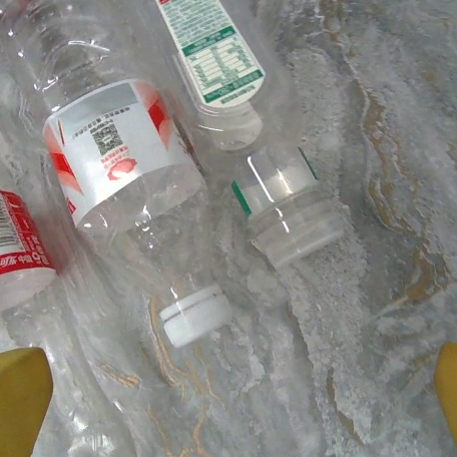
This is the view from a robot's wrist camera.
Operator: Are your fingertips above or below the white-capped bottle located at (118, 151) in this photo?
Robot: Below.
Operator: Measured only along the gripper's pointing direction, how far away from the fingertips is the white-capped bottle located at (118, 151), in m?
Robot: 0.097 metres.
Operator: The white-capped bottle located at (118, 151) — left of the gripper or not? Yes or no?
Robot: Yes.
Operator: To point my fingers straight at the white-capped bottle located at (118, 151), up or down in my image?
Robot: Up.
